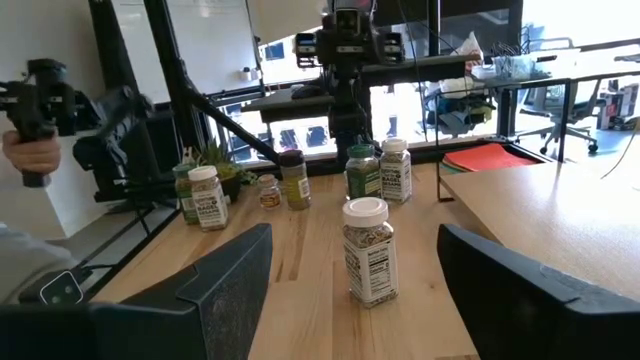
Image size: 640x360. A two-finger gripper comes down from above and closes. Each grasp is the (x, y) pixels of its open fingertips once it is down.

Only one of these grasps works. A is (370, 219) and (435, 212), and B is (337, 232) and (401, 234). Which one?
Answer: B

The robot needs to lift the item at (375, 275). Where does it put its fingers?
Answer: [[332, 236], [402, 230]]

